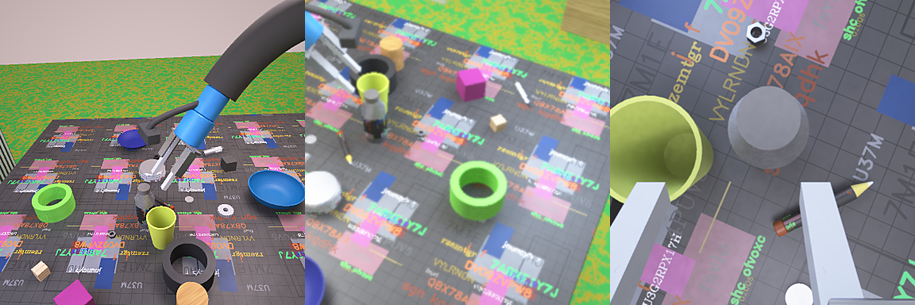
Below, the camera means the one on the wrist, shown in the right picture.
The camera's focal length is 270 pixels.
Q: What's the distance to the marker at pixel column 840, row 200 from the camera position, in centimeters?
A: 23.1 centimeters from the camera.
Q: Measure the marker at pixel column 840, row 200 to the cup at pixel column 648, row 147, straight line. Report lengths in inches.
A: I get 6.4 inches.
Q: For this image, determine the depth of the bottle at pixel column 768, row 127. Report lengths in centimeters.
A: The bottle at pixel column 768, row 127 sits about 12.7 centimeters away.
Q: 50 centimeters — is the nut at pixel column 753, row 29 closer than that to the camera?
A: yep
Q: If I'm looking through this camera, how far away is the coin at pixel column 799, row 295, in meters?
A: It's 0.239 meters away.
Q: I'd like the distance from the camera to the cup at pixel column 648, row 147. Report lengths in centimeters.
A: Looks like 22.0 centimeters.
